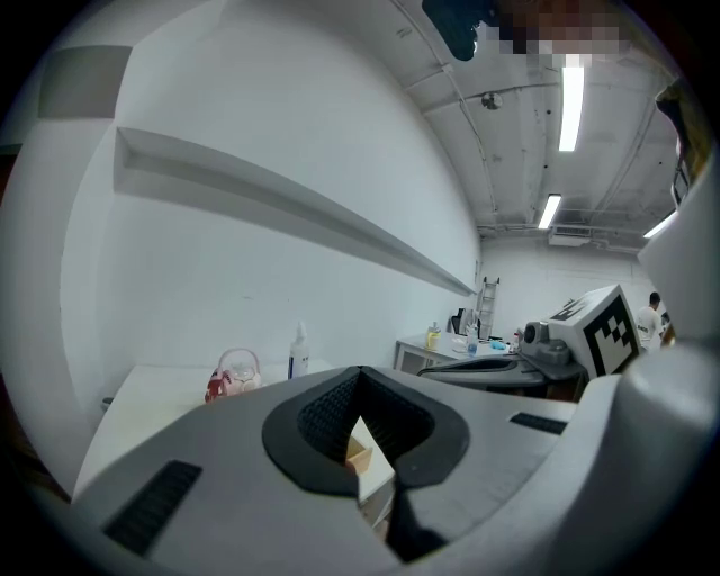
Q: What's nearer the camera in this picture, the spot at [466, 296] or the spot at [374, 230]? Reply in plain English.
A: The spot at [374, 230] sits closer.
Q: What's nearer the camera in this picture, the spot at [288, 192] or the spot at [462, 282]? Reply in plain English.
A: The spot at [288, 192] sits closer.
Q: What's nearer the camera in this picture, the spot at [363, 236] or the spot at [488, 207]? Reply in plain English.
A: The spot at [363, 236] sits closer.
